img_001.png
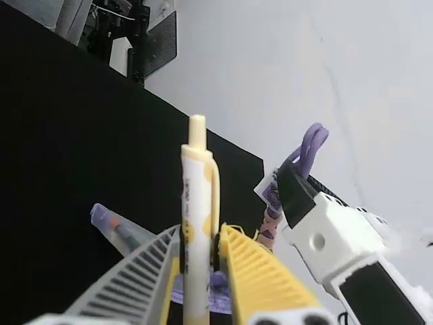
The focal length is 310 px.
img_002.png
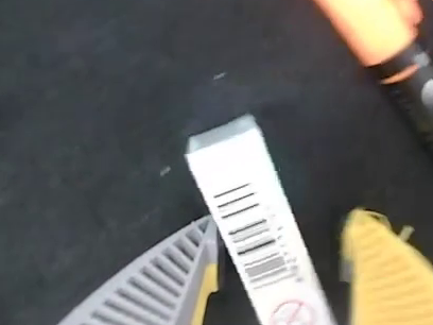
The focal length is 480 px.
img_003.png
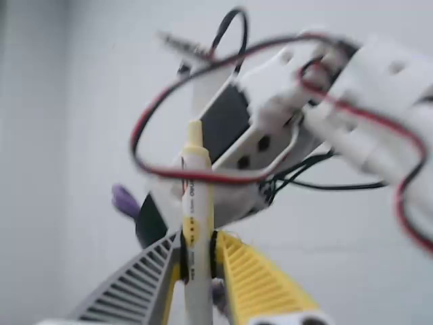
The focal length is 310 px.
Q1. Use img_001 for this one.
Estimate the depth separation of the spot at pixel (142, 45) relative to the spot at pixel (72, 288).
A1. about 106.4 centimeters

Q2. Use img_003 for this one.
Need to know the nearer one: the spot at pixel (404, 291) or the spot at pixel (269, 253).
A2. the spot at pixel (404, 291)

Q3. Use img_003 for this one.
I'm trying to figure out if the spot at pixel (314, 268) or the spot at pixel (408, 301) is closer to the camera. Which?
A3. the spot at pixel (408, 301)

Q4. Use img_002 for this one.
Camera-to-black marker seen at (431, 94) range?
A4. about 12.0 centimeters

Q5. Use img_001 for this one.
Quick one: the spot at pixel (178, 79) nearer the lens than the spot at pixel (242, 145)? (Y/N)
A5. N

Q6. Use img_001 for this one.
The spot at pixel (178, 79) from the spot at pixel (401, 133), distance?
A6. about 82.5 centimeters

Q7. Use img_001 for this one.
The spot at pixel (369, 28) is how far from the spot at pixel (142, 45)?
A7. about 97.5 centimeters

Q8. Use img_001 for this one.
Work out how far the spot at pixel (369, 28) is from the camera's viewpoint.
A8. about 77.8 centimeters

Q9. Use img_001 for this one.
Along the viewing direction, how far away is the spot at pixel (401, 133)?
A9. about 66.0 centimeters

